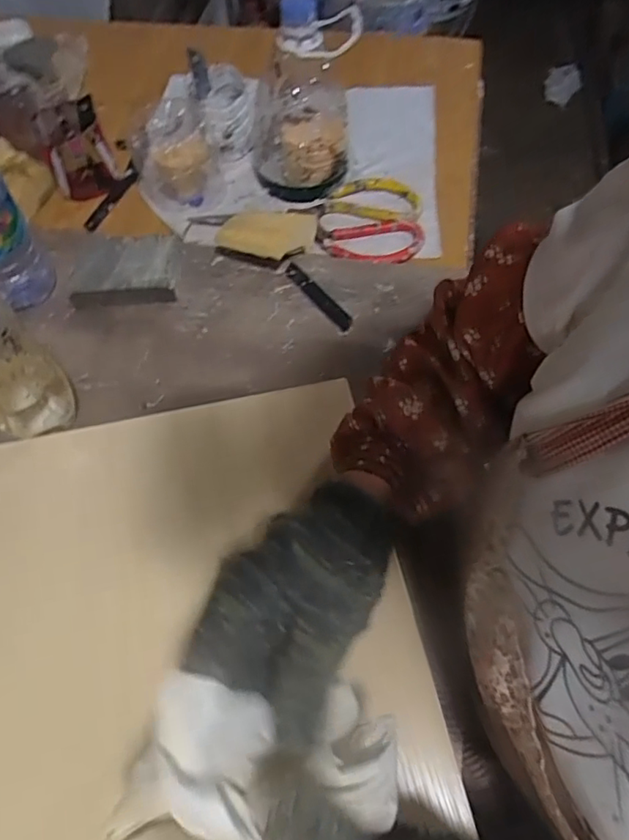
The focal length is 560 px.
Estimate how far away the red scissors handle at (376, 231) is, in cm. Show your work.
Endpoints: (325, 241), (423, 241)
Physical size: about 9.9 cm
Size in the image = 423 - 325 = 98 px
Distance = focal length * physical size / size in the image = 560 * 9.9 / 98 = 56.6 cm
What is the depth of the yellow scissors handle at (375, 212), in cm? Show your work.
Endpoints: (326, 204), (420, 204)
Physical size: about 10.0 cm
Size in the image = 420 - 326 = 94 px
Distance = focal length * physical size / size in the image = 560 * 10.0 / 94 = 59.6 cm
